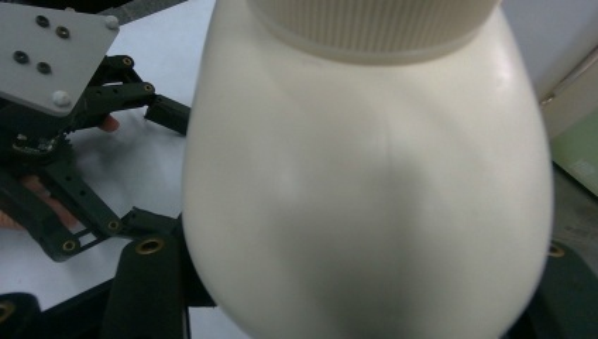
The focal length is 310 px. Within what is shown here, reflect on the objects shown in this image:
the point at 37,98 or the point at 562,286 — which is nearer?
the point at 562,286

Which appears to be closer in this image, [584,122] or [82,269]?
[584,122]

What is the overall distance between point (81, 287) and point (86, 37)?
15.6 centimetres

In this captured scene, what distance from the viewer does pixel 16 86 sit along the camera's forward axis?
0.394 feet

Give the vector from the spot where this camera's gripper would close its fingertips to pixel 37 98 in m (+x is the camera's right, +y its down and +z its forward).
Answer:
(-0.115, -0.035, 0.011)

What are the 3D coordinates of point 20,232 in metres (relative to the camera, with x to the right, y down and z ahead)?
(-0.196, 0.045, 0.215)

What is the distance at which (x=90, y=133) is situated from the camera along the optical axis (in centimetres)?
25.5

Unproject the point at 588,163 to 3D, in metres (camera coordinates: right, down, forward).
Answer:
(0.137, -0.003, 0.144)

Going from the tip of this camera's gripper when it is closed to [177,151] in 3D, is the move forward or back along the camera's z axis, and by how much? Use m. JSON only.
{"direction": "forward", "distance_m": 0.135}

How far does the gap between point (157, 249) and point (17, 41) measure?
119mm

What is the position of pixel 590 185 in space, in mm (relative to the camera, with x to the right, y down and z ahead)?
(140, 8, 147)

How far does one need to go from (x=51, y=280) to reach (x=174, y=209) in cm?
8.7

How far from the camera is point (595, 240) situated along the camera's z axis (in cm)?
15.6

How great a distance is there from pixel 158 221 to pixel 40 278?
0.09 m

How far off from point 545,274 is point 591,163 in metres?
0.12

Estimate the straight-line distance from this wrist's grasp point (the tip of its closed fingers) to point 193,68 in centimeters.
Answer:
23.1

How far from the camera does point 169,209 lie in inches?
8.86

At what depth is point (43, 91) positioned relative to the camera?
0.412 feet

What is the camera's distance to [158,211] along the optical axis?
22.4 centimetres

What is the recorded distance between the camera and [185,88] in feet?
0.91

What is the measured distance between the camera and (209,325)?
190 millimetres

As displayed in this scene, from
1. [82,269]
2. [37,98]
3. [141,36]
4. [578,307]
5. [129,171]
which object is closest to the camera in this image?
[578,307]

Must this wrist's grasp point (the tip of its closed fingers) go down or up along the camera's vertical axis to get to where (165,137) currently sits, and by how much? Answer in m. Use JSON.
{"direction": "up", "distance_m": 0.033}

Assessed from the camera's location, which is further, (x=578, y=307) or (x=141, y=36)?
(x=141, y=36)

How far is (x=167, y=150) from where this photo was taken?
248 millimetres

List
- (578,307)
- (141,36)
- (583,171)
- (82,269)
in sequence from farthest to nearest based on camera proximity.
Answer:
(141,36) > (82,269) > (583,171) > (578,307)

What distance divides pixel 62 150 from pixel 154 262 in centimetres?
14.6
